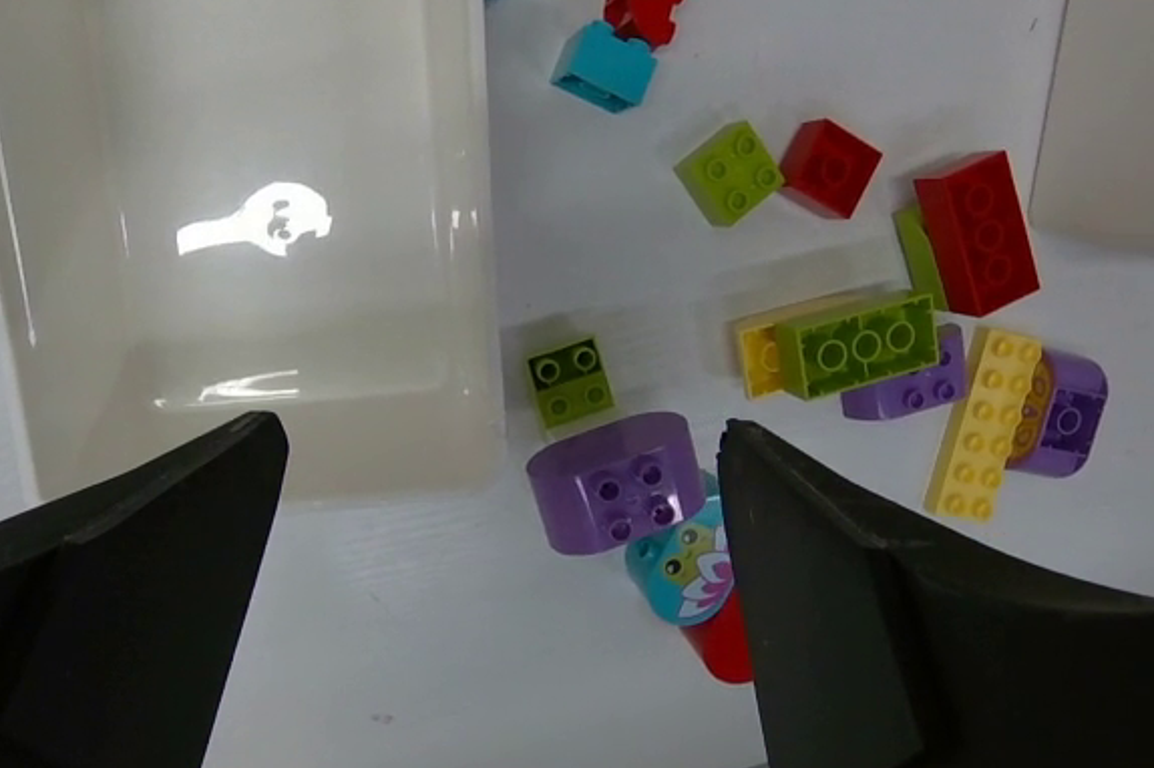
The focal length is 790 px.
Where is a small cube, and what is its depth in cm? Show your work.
Pixel: (606, 69)
Edge pixels: (565, 46), (648, 87)
Apparent size = √((648 - 565)² + (87 - 46)²) = 93 px
True size ≈ 3.6 cm
Depth = focal length × true size / apparent size = 790 × 3.6 / 93 = 30.6 cm
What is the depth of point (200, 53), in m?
0.298
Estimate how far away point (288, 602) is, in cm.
34.4
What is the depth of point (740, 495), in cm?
13.0
